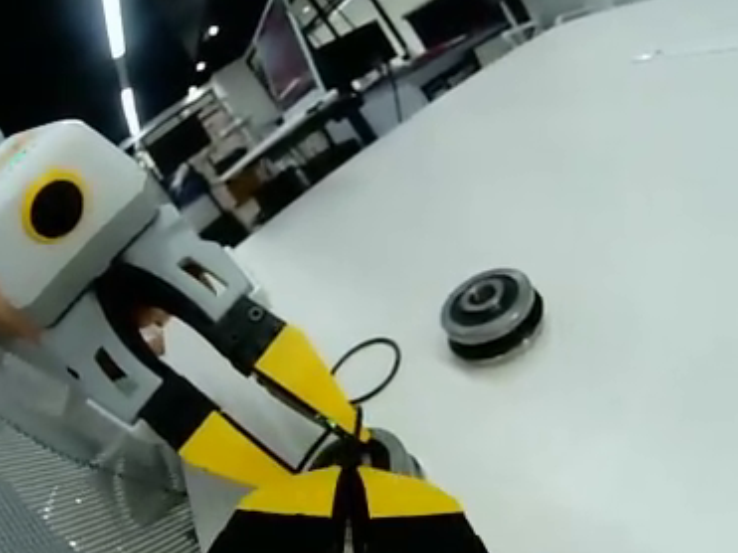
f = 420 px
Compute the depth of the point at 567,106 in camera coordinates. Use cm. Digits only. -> 35
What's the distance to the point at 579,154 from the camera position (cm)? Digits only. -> 27
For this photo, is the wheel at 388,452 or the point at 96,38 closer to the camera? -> wheel at 388,452
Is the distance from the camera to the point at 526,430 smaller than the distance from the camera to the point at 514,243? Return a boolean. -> true
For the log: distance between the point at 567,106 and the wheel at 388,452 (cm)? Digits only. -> 37
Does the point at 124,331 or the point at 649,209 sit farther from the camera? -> point at 649,209
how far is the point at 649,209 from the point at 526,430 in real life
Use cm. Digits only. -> 13
